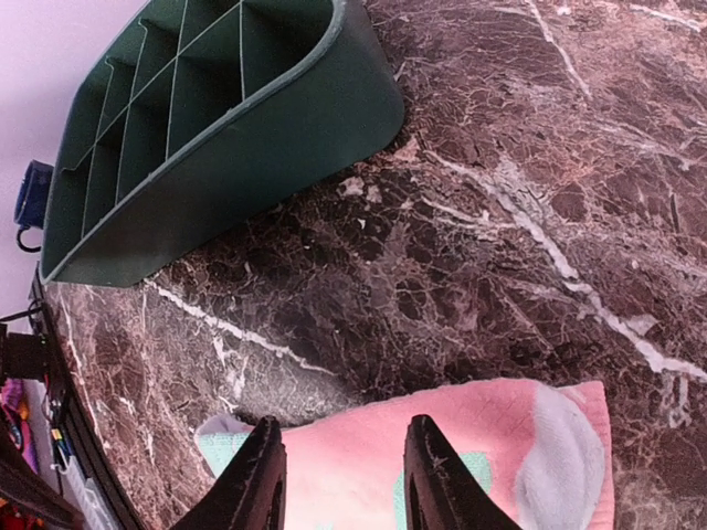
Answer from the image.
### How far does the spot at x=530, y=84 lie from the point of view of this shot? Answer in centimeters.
15.8 centimeters

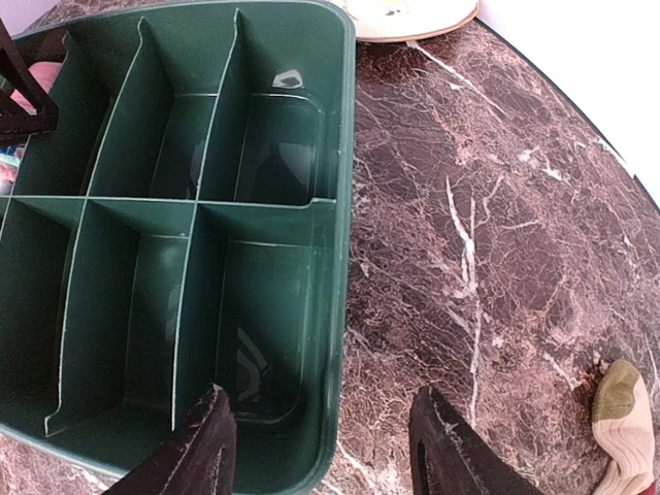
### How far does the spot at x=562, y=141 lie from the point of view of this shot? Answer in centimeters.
24.4 centimeters

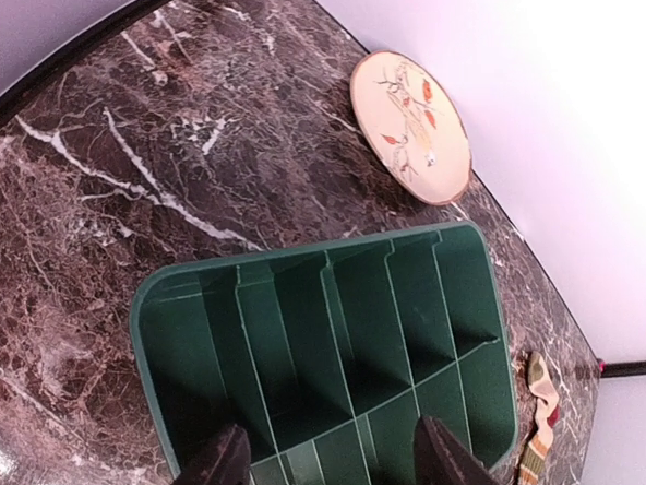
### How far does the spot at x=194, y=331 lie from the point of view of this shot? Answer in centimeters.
24.7 centimeters

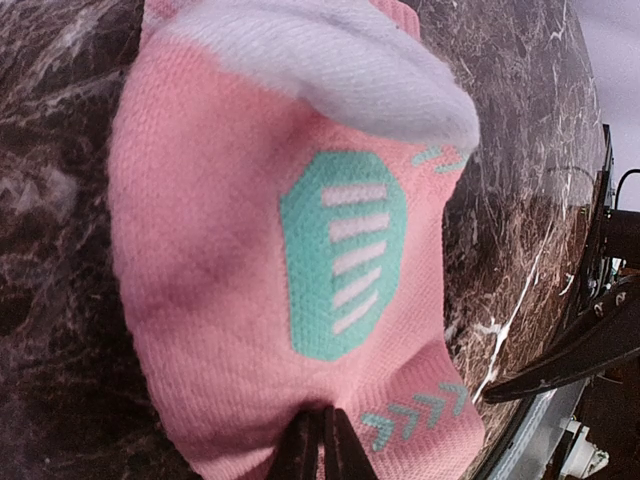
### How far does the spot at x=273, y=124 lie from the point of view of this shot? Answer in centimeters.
6.1 centimeters

